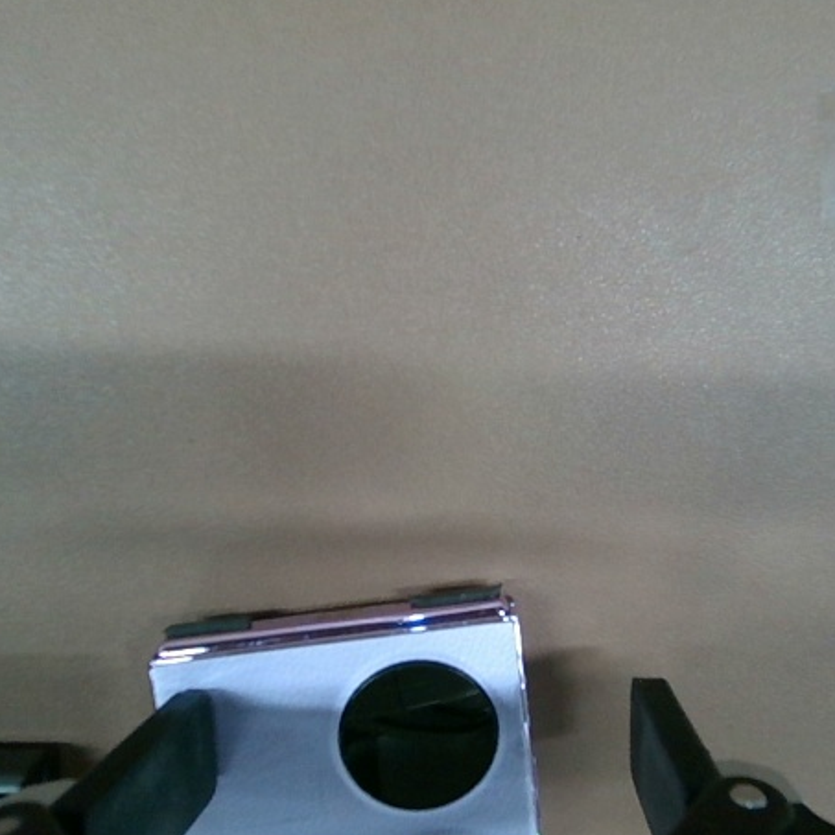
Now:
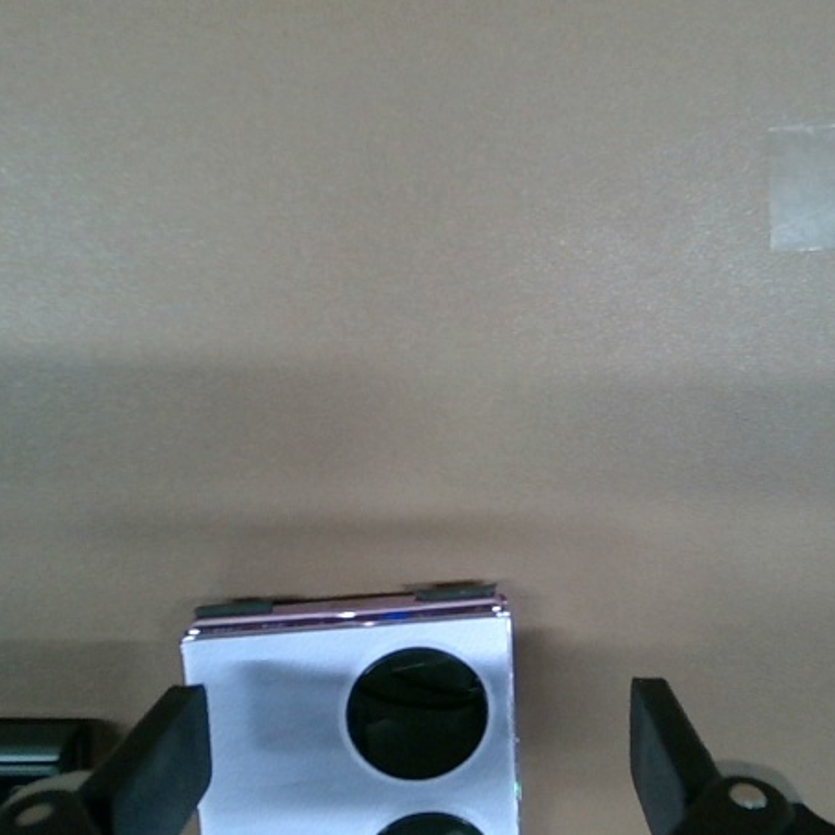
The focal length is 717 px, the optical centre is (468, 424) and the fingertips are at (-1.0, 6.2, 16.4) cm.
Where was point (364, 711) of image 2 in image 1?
[359, 735]
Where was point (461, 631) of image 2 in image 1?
[463, 639]
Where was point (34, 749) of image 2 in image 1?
out of view
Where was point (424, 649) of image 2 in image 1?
[423, 662]
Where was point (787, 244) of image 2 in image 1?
out of view
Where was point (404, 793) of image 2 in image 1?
[409, 825]
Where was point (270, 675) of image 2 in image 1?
[251, 699]
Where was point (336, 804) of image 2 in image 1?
out of view
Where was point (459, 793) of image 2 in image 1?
[471, 822]
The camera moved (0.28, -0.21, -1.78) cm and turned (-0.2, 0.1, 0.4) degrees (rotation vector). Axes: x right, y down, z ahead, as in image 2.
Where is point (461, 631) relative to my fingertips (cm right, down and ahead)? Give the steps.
Match in image 1: (463, 639)
Lens distortion: small
Corrected for the turn = (463, 639) rotated by (0.2, -0.1, -0.4) degrees = (463, 636)
Shift in y = 636 - 631 = 5 px, too small to triangulate
Depth ~ 16.4 cm
Right of the camera = (x - centre x) * depth / focal length = (461 - 468) * 16.4 / 717 = -0.2 cm
Down from the camera = (y - centre y) * depth / focal length = (631 - 424) * 16.4 / 717 = 4.7 cm
Offset = (right, down, depth) - fingertips = (-0.2, 4.7, 16.4) - (-1.0, 6.2, 16.4) = (0.8, -1.5, 0.0) cm
Would the fingertips close on that exact spot? maybe
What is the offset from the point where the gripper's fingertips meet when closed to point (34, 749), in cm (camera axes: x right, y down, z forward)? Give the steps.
Match in image 1: out of view, so can't triangulate
Depth ~ 16.0 cm
Right of the camera = (x - centre x) * depth / focal length = (34 - 468) * 16.0 / 717 = -9.7 cm
Down from the camera = (y - centre y) * depth / focal length = (749 - 424) * 16.0 / 717 = 7.3 cm
Offset = (right, down, depth) - fingertips = (-9.7, 7.3, 16.0) - (-1.0, 6.2, 16.4) = (-8.7, 1.1, -0.4) cm
Would the fingertips close on that exact spot? no
